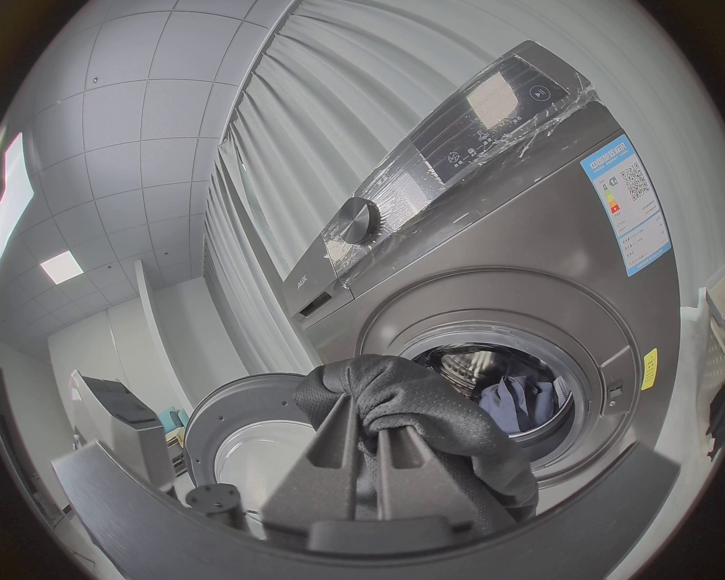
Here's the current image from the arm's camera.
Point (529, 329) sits 17.1cm from the camera.
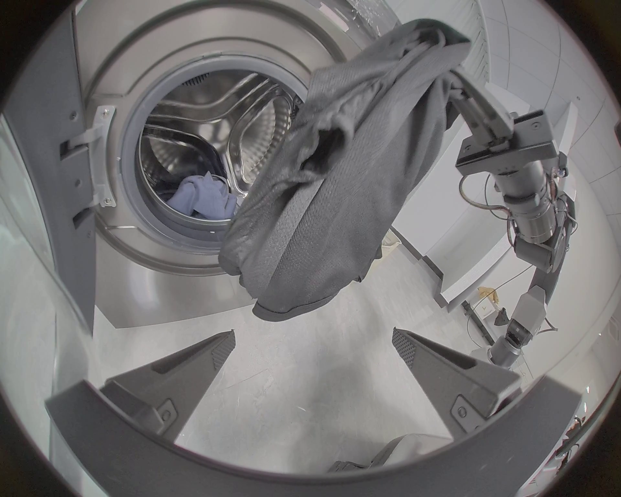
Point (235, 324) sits 50.4cm from the camera.
